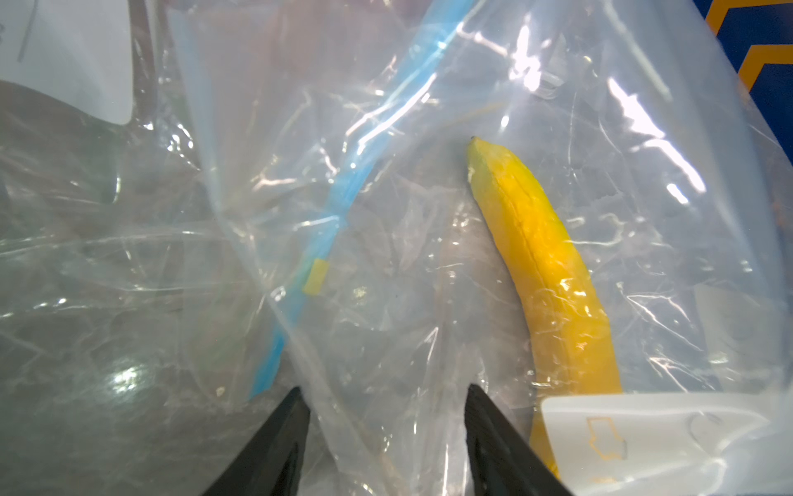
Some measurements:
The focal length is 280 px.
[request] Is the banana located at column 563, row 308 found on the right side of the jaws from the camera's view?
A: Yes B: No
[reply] A
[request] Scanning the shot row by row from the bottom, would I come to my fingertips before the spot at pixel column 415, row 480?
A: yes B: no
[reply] B
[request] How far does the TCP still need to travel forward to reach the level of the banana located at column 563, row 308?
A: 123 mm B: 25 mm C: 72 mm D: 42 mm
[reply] D
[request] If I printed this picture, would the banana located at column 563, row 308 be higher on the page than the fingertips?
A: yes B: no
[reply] A
